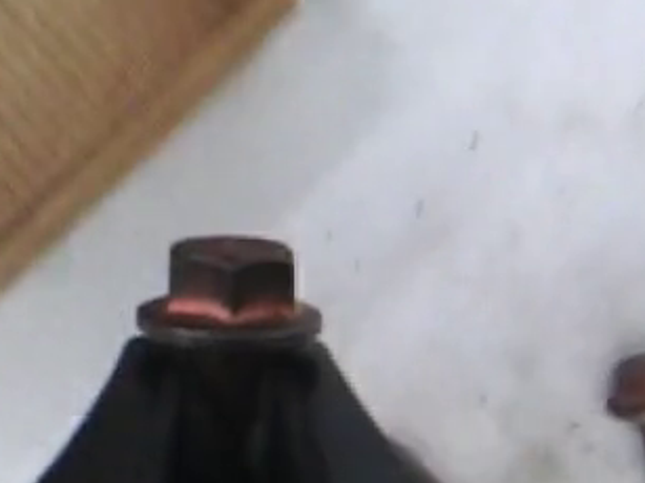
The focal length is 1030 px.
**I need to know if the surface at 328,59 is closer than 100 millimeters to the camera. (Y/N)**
N.

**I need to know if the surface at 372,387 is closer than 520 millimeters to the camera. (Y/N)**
Y.

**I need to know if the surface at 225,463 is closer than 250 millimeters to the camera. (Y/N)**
Y.

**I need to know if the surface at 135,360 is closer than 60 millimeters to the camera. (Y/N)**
N.

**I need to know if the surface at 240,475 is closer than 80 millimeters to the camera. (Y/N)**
N.

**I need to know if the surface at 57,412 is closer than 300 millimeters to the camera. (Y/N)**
Y.

